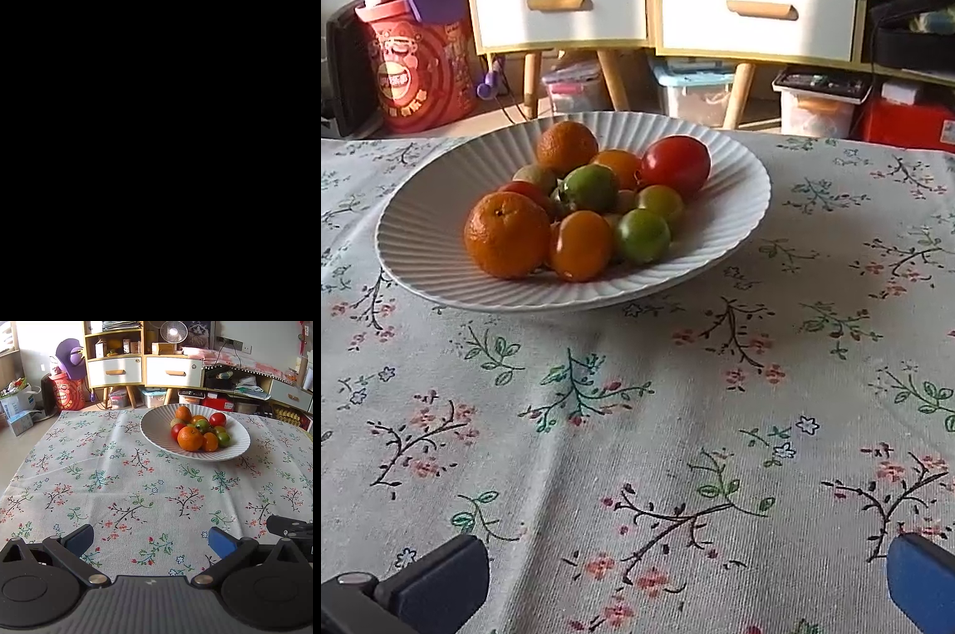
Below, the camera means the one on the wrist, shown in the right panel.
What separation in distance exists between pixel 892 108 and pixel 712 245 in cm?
97.2

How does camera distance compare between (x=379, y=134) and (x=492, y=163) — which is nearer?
(x=492, y=163)

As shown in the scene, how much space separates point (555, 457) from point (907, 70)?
106.0 cm

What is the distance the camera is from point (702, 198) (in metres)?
0.331

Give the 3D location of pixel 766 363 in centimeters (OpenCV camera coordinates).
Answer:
(5.5, 1.9, 26.3)

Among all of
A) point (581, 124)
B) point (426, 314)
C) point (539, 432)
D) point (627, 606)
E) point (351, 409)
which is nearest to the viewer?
point (627, 606)

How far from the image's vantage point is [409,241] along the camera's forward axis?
0.304m

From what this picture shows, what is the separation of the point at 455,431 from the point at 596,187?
0.137 meters

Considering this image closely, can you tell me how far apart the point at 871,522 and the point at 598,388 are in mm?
123

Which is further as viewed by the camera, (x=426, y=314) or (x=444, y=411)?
(x=426, y=314)

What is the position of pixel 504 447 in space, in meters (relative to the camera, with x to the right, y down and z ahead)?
(-0.054, 0.051, 0.240)

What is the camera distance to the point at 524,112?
131.9 cm

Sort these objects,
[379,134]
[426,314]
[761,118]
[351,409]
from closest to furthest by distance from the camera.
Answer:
[351,409] < [426,314] < [761,118] < [379,134]

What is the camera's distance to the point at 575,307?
0.786 ft

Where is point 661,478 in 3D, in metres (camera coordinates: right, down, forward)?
(0.008, 0.058, 0.219)

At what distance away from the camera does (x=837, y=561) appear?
187 millimetres

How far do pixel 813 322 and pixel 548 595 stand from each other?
0.168 metres

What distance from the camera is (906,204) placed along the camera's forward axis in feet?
1.184

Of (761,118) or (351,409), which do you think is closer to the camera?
(351,409)

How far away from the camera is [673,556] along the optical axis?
0.194 meters

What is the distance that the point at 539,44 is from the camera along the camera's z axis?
1163 millimetres

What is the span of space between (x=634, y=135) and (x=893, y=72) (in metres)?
0.858

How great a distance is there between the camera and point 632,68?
1.227 metres
